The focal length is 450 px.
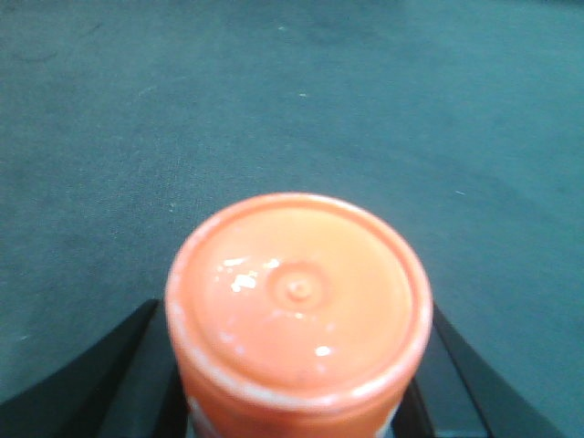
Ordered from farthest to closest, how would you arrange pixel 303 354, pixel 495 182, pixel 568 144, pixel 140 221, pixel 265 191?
pixel 568 144 > pixel 495 182 > pixel 265 191 > pixel 140 221 > pixel 303 354

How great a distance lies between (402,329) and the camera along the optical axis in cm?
7.5

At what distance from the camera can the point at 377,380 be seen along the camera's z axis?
0.226ft

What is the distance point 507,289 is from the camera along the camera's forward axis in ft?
1.077

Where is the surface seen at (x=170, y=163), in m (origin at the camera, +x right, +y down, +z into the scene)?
(-0.092, -0.030, 0.373)

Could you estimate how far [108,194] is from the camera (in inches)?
13.68

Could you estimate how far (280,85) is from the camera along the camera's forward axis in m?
0.457

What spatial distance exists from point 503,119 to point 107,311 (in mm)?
402

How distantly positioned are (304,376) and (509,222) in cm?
35.0

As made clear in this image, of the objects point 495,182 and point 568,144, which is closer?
point 495,182

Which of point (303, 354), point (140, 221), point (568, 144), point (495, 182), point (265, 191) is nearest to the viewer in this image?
point (303, 354)

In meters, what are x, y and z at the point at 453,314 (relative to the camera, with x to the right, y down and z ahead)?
(0.117, 0.078, 0.311)

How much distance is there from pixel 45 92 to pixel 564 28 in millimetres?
624

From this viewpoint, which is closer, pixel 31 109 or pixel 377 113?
pixel 31 109

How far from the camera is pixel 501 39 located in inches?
22.13

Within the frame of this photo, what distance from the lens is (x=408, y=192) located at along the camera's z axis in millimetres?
381

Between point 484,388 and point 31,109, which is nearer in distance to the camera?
point 484,388

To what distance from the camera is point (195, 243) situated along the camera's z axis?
8.7cm

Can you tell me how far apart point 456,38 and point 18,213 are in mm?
504

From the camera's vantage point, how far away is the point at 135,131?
1.287ft

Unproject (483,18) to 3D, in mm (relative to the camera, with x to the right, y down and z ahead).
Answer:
(260, -235, 593)

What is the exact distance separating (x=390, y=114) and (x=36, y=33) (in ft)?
1.219
